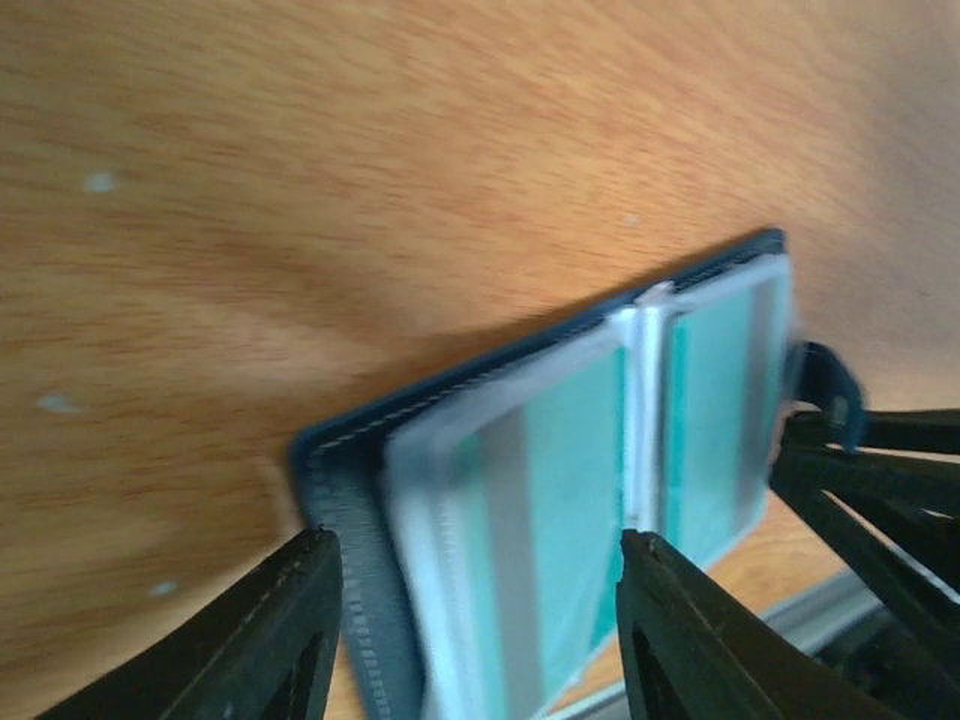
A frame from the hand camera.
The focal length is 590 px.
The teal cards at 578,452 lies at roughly 5 inches from the camera.
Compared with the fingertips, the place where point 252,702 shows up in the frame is lower.
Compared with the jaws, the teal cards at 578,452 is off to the right.
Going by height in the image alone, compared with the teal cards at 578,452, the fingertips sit lower.
